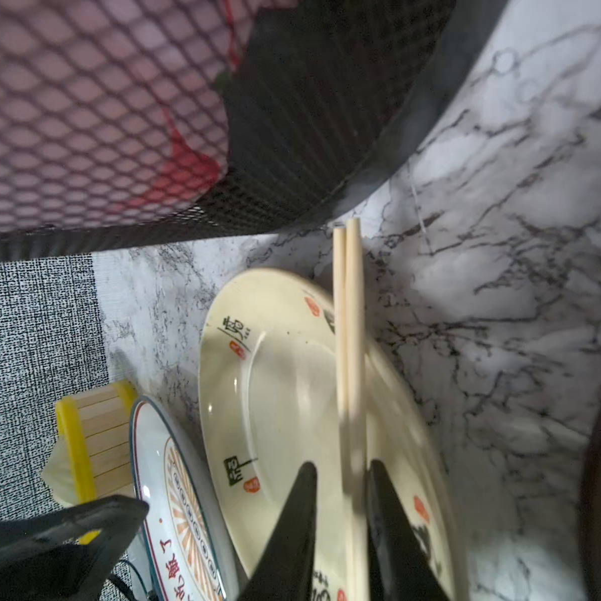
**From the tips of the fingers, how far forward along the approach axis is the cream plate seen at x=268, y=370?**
65 mm forward.

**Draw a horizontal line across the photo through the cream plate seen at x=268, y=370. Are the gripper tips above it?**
No.

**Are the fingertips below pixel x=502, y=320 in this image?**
Yes.

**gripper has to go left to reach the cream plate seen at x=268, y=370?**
Yes.

